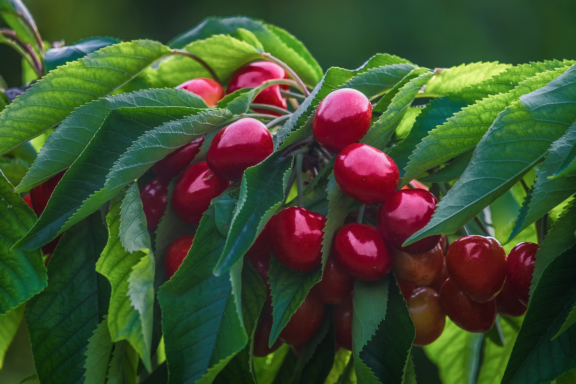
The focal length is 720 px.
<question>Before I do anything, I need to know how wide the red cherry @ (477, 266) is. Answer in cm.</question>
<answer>2 centimeters</answer>
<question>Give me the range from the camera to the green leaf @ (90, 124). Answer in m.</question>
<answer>0.26 meters</answer>
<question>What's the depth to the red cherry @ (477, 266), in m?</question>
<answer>0.24 meters</answer>
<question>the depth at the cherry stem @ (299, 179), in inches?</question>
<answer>10 inches</answer>
